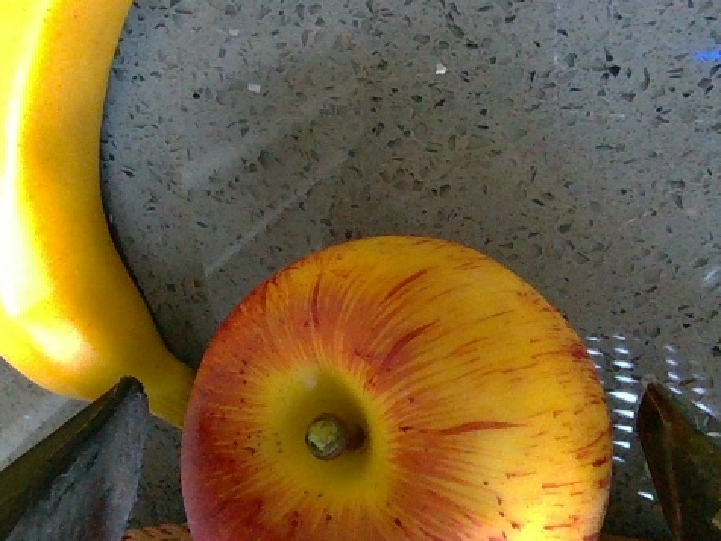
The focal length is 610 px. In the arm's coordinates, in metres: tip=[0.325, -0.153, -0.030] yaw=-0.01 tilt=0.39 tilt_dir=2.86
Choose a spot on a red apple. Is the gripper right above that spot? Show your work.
Red apple: pixel (398, 453)
Where the gripper would land: (384, 401)
Offset right in the image ~ 0.007 m
Offset up in the image ~ 0.004 m
Image right, in the arm's axes = (cos(yaw), sin(yaw)) = (cos(-0.01), sin(-0.01)) = (1.000, -0.010)
Image up, in the arm's axes = (-sin(yaw), cos(yaw)) = (0.010, 1.000)
Move = offset right * image right + offset up * image up = 0.007 * (1.000, -0.010) + 0.004 * (0.010, 1.000) = (0.007, 0.004) m
Target = tip + move = (0.325, -0.153) + (0.007, 0.004) = (0.332, -0.149) m
Length of the move = sqrt(0.007**2 + 0.004**2) = 0.008 m
Lined up (within 0.02 m)? 0.008 < 0.02, so yes
